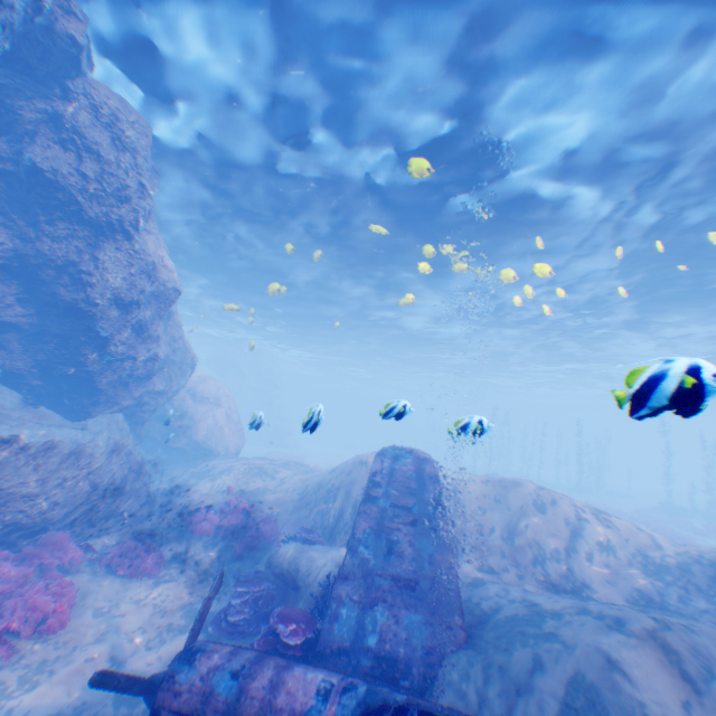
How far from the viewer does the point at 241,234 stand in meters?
17.5

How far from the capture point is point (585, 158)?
10.3m

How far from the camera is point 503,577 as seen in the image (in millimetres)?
8312

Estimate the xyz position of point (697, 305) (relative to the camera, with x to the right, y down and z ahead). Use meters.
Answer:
(18.04, -2.76, 19.02)

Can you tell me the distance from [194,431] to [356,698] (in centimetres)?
1820

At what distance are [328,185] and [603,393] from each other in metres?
53.4

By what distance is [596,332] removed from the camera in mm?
25375

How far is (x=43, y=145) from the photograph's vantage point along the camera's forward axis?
347 inches

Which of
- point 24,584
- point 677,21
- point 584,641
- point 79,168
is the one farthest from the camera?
point 79,168

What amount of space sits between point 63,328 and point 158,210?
8263mm

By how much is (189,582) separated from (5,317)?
894 centimetres

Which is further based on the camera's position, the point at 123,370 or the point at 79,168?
the point at 123,370

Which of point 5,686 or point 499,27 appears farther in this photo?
point 499,27

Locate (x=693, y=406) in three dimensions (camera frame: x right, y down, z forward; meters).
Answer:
(2.55, 0.37, 2.72)

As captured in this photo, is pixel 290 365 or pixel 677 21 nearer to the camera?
pixel 677 21

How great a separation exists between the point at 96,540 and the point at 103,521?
52 centimetres

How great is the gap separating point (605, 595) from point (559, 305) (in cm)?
1721

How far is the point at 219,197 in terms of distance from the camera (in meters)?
14.6

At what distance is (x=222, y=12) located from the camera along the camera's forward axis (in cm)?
771

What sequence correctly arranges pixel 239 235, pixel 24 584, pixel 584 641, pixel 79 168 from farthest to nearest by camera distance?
pixel 239 235, pixel 79 168, pixel 24 584, pixel 584 641

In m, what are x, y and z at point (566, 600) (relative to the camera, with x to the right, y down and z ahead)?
(3.74, 4.34, 6.41)

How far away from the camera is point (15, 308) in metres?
9.93

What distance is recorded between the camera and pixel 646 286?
17.6 metres
